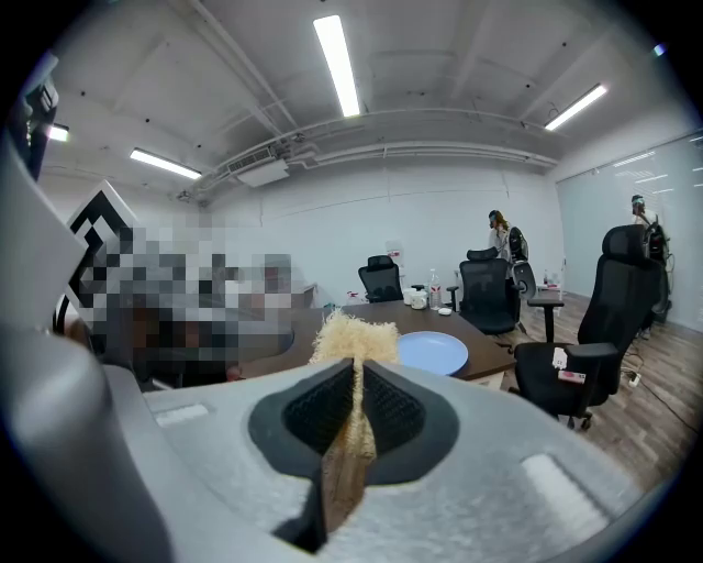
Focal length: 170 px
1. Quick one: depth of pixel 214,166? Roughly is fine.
~229 cm
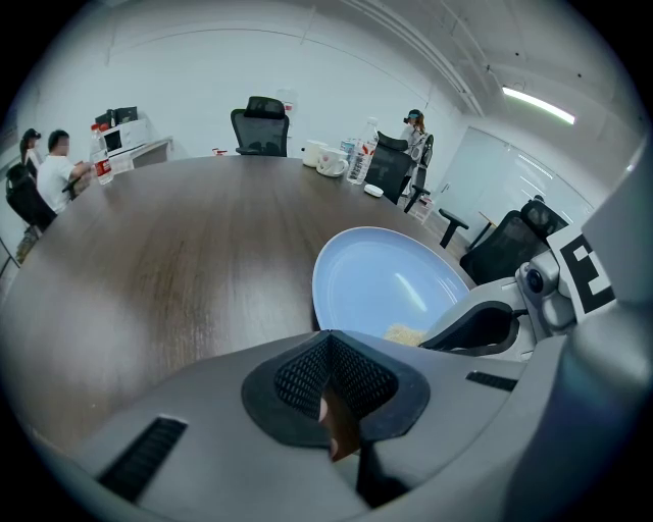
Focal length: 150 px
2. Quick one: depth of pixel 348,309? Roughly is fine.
~17 cm
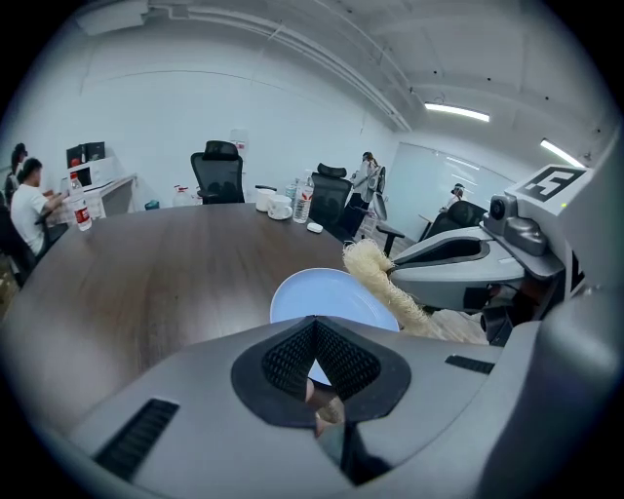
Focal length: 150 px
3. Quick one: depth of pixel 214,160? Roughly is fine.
~117 cm
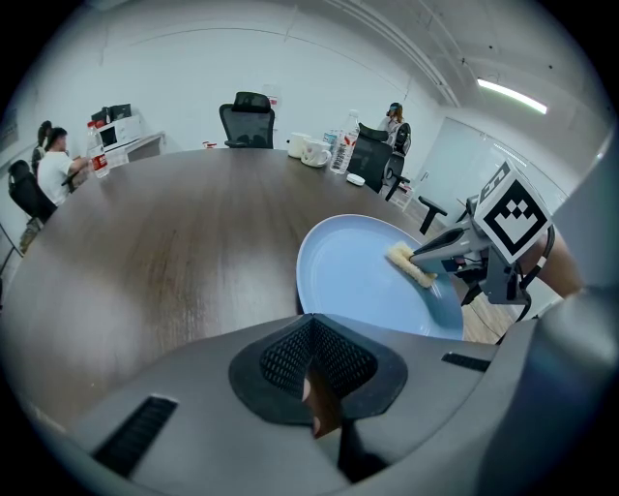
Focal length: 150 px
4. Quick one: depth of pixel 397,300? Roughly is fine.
~18 cm
